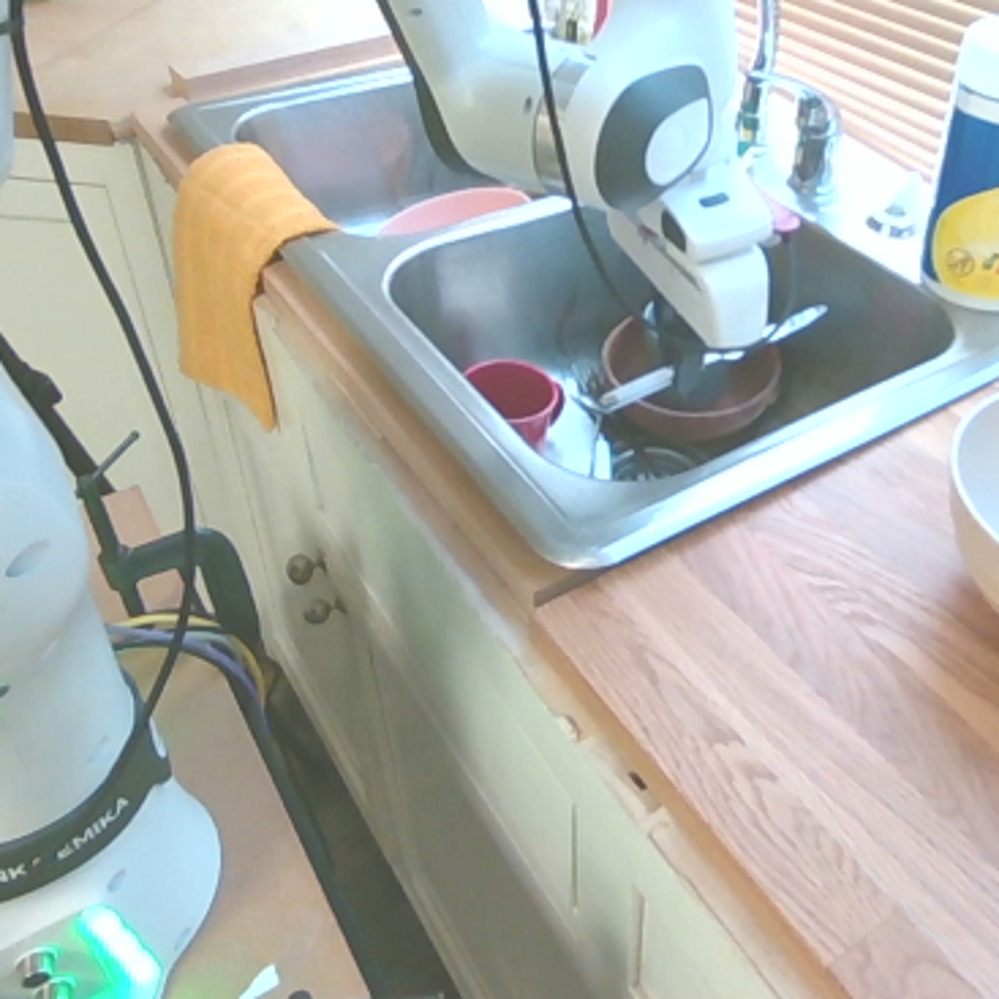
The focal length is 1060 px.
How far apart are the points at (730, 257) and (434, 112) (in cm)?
21.8
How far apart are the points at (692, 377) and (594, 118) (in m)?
0.316
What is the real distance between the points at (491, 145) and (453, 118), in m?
0.032
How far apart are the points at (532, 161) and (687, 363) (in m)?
0.271
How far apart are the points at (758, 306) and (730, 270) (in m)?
0.035
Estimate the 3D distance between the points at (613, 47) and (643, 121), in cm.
5.4
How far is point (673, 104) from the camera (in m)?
0.633
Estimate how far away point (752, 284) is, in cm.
73.4
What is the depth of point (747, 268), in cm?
73.1
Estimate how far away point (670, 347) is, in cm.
86.7
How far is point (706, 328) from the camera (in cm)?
76.2
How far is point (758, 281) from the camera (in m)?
0.735
